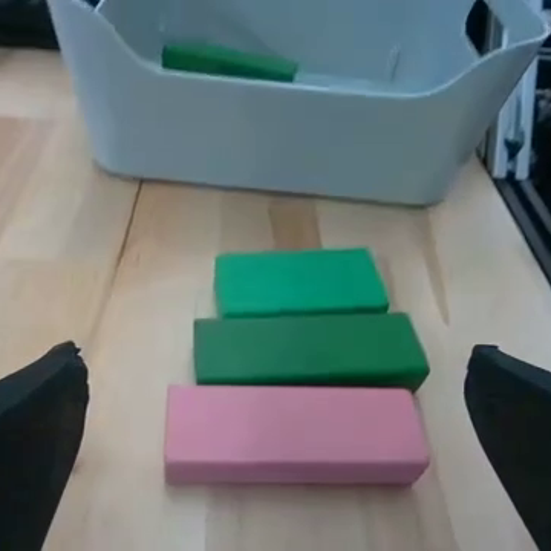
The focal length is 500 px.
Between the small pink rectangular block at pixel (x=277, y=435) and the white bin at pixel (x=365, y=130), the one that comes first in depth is the small pink rectangular block.
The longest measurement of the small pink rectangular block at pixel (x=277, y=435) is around 74 millimeters.
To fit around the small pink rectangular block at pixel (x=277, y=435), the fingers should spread 27 millimeters.
